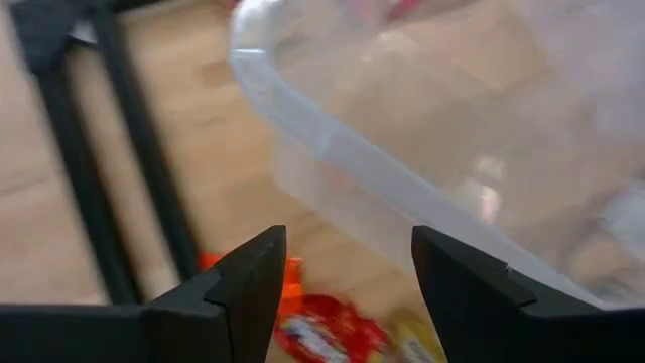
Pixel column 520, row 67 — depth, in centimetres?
The camera is 33.0 centimetres from pixel column 520, row 67.
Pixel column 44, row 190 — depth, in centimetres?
The camera is 26.7 centimetres from pixel column 44, row 190.
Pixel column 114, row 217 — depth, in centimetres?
The camera is 27.0 centimetres from pixel column 114, row 217.
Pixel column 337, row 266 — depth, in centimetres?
The camera is 28.8 centimetres from pixel column 337, row 266.
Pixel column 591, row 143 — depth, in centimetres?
The camera is 32.8 centimetres from pixel column 591, row 143.
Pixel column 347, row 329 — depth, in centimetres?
The camera is 27.3 centimetres from pixel column 347, row 329.
